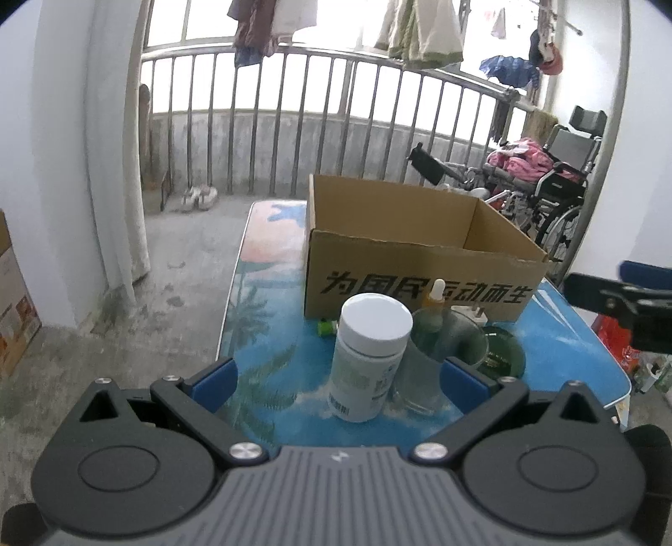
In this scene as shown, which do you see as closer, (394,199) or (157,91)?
(394,199)

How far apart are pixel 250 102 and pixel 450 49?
124.8cm

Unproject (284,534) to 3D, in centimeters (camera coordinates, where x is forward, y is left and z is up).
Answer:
(3.8, 0.9, -4.0)

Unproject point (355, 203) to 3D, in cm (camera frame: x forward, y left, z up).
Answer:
(48.2, -2.5, 13.3)

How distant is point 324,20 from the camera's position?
57.23 inches

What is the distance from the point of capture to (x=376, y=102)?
1748 mm

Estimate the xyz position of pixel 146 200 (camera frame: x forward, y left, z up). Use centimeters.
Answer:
(164.6, 120.9, 54.2)

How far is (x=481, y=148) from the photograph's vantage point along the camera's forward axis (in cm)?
194.2

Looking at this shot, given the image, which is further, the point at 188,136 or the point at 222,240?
the point at 188,136

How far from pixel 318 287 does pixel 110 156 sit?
87.2 cm

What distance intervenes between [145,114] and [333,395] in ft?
5.175

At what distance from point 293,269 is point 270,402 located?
0.222 metres

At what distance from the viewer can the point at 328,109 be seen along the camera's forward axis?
1773mm

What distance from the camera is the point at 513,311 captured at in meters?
0.387

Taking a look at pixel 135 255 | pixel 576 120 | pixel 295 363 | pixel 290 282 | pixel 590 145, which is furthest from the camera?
pixel 576 120

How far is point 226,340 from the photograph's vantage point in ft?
1.057

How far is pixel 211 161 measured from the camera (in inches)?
74.66

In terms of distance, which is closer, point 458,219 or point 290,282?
point 290,282

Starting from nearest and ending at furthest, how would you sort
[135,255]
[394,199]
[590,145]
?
1. [394,199]
2. [135,255]
3. [590,145]

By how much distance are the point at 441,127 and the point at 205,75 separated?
1.606 meters

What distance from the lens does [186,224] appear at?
1644 millimetres

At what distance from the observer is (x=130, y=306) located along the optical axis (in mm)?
1050

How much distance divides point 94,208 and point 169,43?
1497 millimetres
